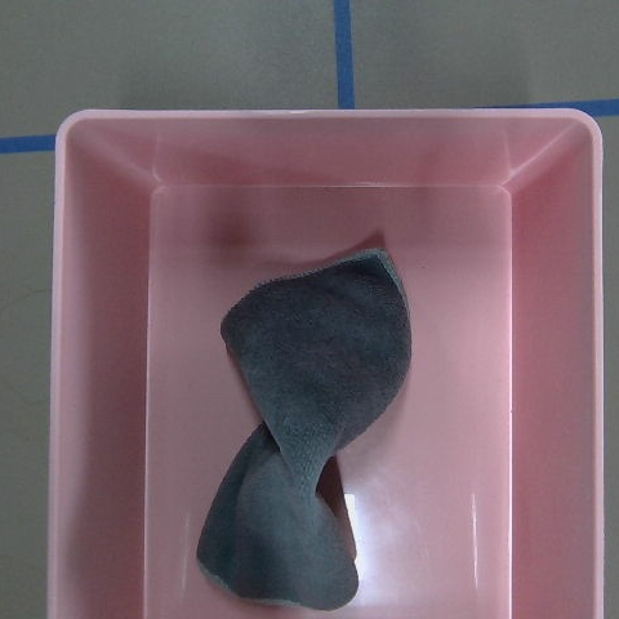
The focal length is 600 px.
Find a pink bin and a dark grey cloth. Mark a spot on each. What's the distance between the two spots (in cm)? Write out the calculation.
Pink bin: pixel (105, 387), depth: about 31.5 cm
Dark grey cloth: pixel (311, 374), depth: about 30.3 cm
Offset in the image plane: about 11.0 cm
Depth offset = 31.5 - 30.3 = 1.2 cm
Straight-line distance = sqrt(offset in the image plane^2 + depth offset^2) = sqrt(11.0^2 + 1.2^2) = 11.1 cm
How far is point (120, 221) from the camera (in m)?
0.330
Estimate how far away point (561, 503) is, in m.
0.298
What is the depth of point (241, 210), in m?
0.369
